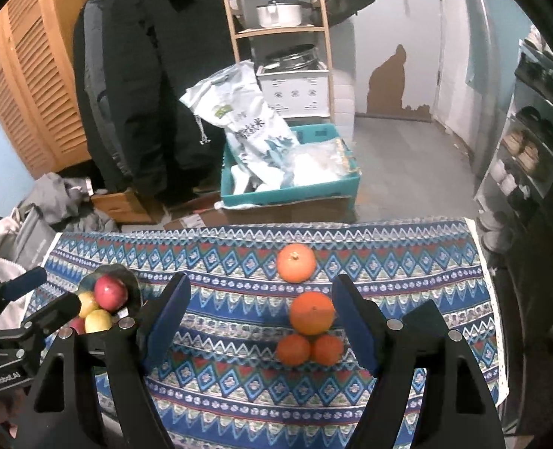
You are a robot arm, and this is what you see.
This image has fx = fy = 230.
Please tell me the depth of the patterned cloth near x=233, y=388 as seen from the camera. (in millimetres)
~270 millimetres
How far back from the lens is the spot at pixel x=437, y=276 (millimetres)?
~334 millimetres
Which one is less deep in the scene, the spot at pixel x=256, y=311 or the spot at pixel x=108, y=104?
the spot at pixel x=256, y=311
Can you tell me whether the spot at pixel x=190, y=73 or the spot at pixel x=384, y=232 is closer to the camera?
the spot at pixel x=384, y=232
